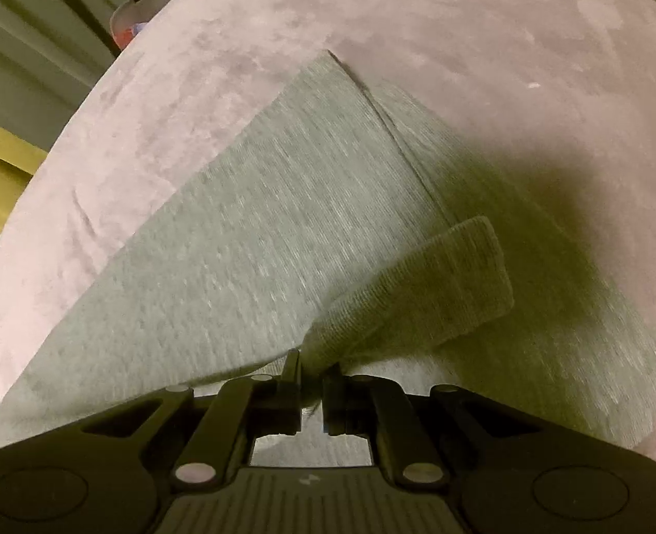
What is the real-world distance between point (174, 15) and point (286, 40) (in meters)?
0.186

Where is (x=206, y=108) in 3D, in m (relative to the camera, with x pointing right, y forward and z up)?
(-0.102, 0.300, 0.136)

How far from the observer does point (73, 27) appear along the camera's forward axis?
28.61 inches

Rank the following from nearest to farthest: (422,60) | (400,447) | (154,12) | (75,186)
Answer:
(400,447) < (422,60) < (75,186) < (154,12)

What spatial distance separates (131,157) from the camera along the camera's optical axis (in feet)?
1.052

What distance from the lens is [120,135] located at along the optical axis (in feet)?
1.104

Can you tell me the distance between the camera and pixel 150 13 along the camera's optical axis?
2.064 ft

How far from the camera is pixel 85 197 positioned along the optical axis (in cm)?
33.6

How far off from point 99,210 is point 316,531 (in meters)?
0.362

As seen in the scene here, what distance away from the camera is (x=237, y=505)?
4.9cm

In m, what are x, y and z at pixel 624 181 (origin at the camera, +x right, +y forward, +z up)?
(0.181, 0.181, 0.052)

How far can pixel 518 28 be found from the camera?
228 mm

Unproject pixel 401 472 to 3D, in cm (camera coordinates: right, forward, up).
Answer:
(1.2, 5.7, -3.4)

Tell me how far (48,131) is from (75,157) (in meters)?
0.745

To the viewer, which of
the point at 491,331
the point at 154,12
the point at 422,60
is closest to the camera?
the point at 491,331

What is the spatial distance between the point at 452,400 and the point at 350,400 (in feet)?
0.086

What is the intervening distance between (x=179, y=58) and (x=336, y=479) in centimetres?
40.3

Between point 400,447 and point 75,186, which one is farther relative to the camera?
point 75,186

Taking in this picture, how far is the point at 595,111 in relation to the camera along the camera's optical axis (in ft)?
0.646

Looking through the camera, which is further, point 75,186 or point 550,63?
point 75,186

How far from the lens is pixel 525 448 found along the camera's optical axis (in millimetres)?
60

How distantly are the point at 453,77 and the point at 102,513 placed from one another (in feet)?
0.927

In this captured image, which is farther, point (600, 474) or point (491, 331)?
point (491, 331)
